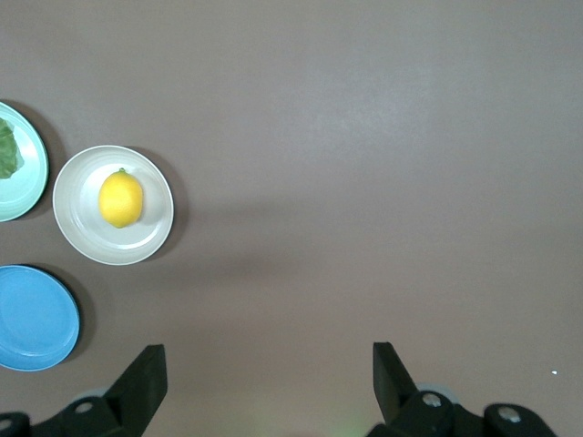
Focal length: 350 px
Point x=367, y=350 sits twenty-five inches from the camera.
The estimated distance from point x=256, y=238 to point x=367, y=350 is eleven inches.
The straight-line distance between point x=358, y=274 and point x=128, y=120 is eighteen inches.
Seen from the camera, point x=256, y=238 lies at a depth of twenty-four inches.
From the viewpoint of this photo, point x=358, y=274 is twenty-four inches away.
Along the camera's viewing axis, point x=454, y=248 is twenty-four inches out.
